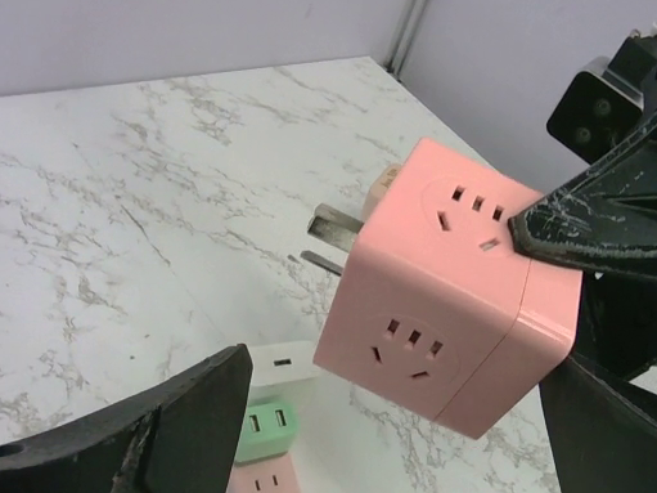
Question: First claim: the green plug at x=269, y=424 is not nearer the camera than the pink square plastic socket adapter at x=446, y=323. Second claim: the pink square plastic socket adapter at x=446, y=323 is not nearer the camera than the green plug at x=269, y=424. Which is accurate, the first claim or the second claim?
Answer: the first claim

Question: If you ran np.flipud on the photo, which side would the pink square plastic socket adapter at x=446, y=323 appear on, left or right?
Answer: right

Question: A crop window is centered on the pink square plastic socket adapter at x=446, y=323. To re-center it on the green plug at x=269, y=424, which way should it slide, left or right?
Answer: left

